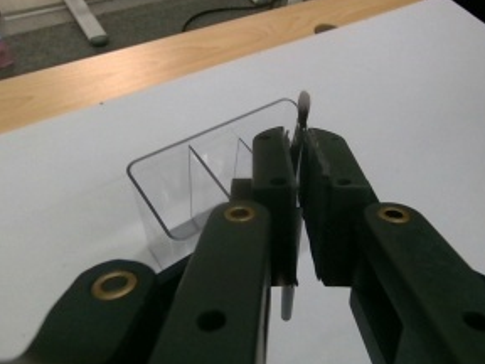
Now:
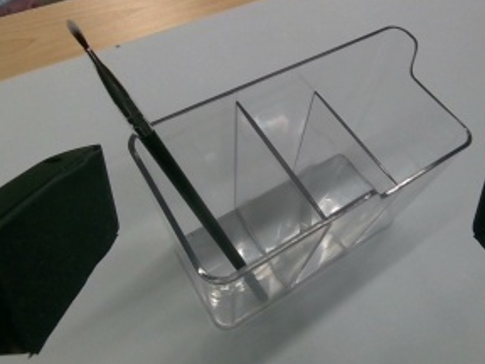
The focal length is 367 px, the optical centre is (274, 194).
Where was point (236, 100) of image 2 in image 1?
[189, 144]
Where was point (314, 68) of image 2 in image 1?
[237, 126]
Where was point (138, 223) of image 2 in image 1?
[121, 231]
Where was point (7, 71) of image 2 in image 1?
[11, 122]
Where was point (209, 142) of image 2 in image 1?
[173, 171]
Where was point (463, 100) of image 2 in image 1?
[359, 141]
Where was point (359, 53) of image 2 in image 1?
[266, 116]
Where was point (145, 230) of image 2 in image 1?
[126, 236]
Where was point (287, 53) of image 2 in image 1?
[230, 108]
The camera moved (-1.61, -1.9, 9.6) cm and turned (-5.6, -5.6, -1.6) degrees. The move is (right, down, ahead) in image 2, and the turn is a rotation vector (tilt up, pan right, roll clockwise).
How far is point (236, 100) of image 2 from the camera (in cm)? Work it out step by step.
Same point in image 1: (189, 144)
Lens distortion: small
With the camera's turn undone = (189, 144) rotated by (5.6, 5.6, 1.6) degrees = (227, 106)
Parallax in x = 227 - 236 = -9 px, too small to triangulate
Depth ≈ 13.9 cm
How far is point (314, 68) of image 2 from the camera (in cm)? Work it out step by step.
Same point in image 1: (237, 126)
Lens distortion: small
With the camera's turn undone = (237, 126) rotated by (5.6, 5.6, 1.6) degrees = (275, 88)
Parallax in x = 275 - 314 = -39 px
Pixels from centre = 275 - 274 = 1 px
Depth = (focal length * move right - pixels from centre * move ahead) / parallax = (367 * (-1.61) - 1 * 9.6) / (-39) = (-590.87 - 9.6) / (-39) = -600.47 / (-39) = 15.4 cm
